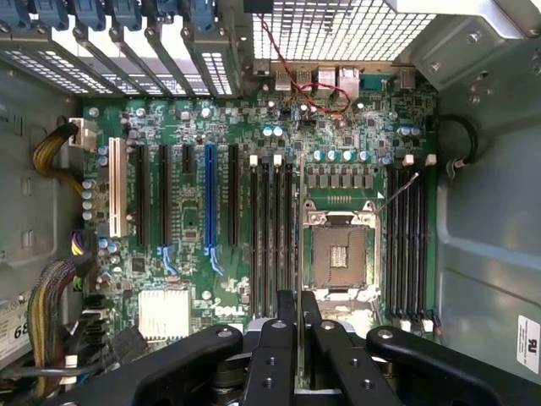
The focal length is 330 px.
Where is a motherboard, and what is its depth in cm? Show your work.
Location: (222, 203)
Opposite edges: (85, 228), (434, 199)
Span in the image = √((434 - 85)² + (228 - 199)²) = 350 px
True span ≈ 31.8 cm
Depth = focal length · true span / span in the image = 330 · 31.8 / 350 = 30.0 cm
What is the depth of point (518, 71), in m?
0.199
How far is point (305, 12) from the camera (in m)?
0.189
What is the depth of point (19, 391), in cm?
24.3
